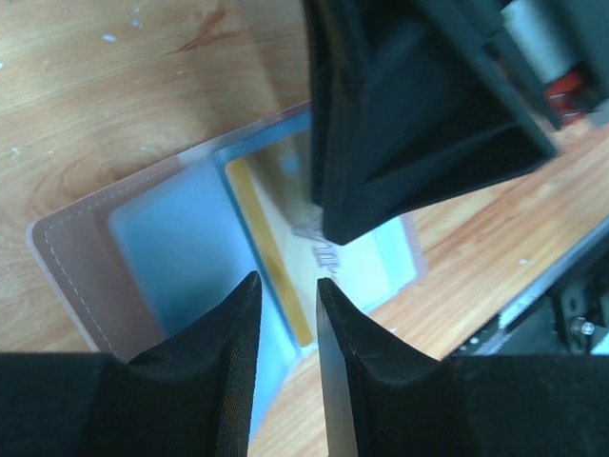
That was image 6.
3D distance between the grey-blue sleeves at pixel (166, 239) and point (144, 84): 6 cm
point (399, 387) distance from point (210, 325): 6 cm
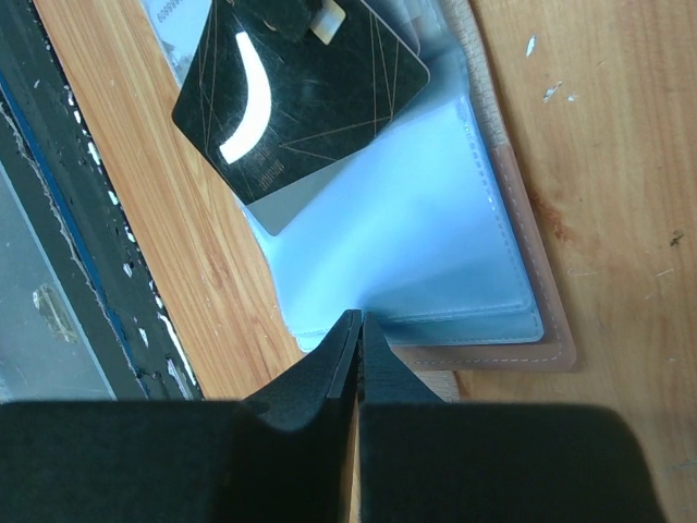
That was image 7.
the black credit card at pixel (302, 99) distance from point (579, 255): 8 cm
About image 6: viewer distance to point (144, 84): 14 cm
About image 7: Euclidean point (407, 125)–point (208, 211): 11 cm
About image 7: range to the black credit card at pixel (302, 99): 12 cm
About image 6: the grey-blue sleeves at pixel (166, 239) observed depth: 13 cm
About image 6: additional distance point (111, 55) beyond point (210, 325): 4 cm
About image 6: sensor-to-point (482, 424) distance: 3 cm
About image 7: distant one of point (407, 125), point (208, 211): point (208, 211)
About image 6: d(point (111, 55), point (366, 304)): 15 cm
